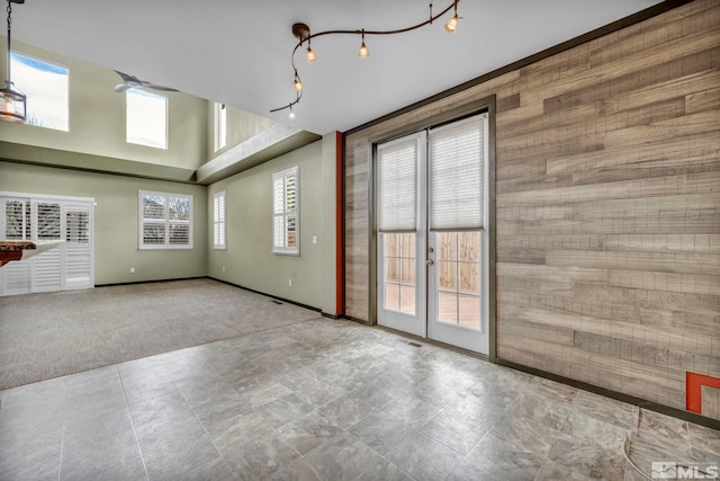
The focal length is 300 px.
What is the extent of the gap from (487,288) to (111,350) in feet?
12.9

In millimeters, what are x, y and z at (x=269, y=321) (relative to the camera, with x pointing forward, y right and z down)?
(4238, -1299, 1161)

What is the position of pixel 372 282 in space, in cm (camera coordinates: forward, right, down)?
(396, 17, 56)

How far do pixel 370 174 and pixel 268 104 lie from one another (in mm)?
1494

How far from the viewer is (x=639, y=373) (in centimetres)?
209

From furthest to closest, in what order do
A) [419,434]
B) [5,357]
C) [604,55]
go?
[5,357], [604,55], [419,434]

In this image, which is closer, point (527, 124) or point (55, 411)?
point (55, 411)

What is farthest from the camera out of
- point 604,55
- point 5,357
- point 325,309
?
point 325,309

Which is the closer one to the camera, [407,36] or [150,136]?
[407,36]

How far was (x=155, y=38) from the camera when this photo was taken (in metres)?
2.33

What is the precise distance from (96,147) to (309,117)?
6324 millimetres

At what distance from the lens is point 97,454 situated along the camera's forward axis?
1616 millimetres

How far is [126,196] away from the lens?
24.3 feet

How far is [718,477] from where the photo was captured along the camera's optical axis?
4.88 ft

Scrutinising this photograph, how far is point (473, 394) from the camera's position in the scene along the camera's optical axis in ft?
7.42

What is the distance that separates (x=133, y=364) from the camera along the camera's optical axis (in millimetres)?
2793

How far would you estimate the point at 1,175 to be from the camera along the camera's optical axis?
5891 mm

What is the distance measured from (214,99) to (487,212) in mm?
3217

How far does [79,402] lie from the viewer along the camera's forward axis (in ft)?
6.98

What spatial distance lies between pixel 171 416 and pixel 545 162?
3.41 metres

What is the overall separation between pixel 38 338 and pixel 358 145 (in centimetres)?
450

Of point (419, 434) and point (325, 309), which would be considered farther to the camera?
point (325, 309)

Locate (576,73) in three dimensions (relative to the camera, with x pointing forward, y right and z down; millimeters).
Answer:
(2354, 1724, -1326)
